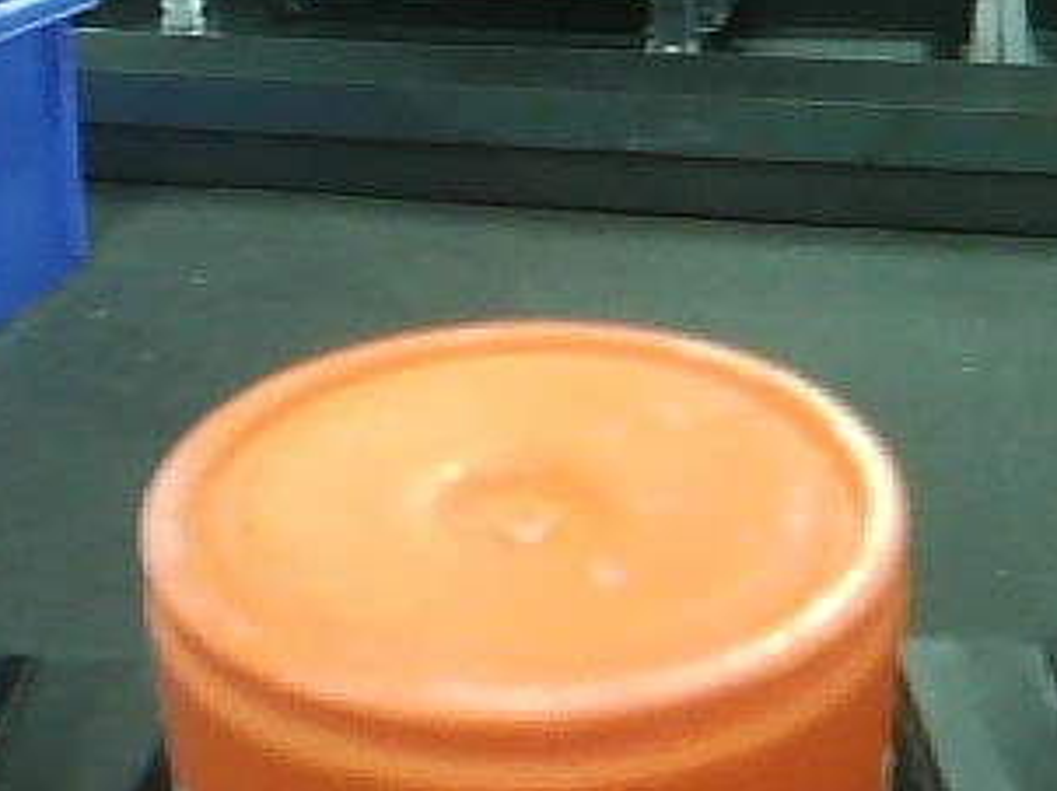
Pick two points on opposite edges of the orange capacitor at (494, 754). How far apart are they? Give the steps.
Actual size ~ 4.0 cm
Edges: (169, 754), (890, 754)
Size in pixels = 890 - 169 = 721 px
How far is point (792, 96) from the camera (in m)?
1.105
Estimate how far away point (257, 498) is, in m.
0.102
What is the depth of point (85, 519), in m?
0.740
